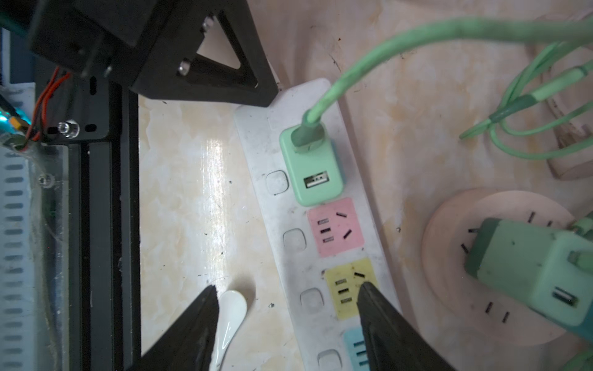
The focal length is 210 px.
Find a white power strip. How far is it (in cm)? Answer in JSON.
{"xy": [326, 334], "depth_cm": 14.8}
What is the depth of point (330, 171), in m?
0.106
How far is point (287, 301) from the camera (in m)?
0.151
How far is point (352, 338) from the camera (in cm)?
14.7
